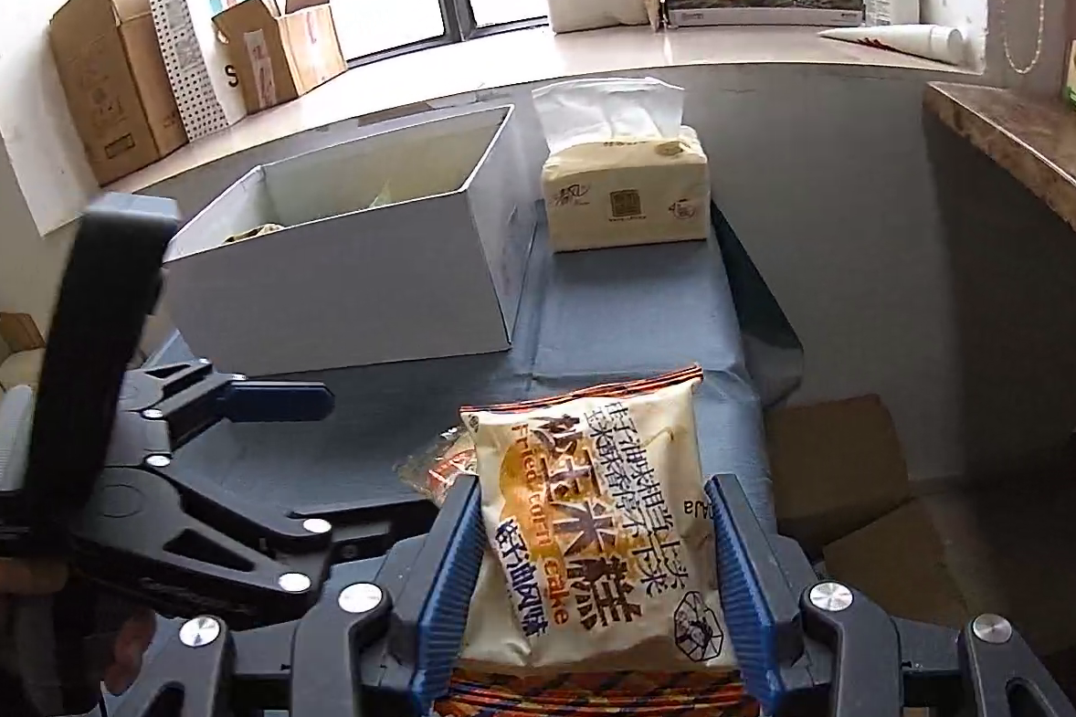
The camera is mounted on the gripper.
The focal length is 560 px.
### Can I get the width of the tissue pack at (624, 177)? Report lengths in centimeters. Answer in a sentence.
The true width of the tissue pack at (624, 177) is 13.1cm.

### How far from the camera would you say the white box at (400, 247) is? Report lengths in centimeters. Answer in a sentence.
The white box at (400, 247) is at a depth of 33.4cm.

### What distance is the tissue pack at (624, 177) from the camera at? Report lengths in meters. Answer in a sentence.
The z-distance from the camera to the tissue pack at (624, 177) is 0.433m.

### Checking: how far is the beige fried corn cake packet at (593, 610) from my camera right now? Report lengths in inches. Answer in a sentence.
The distance from the camera to the beige fried corn cake packet at (593, 610) is 3.7in.

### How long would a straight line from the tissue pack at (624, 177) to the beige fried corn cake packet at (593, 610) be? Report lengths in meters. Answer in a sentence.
distance from the tissue pack at (624, 177) to the beige fried corn cake packet at (593, 610) is roughly 0.387m

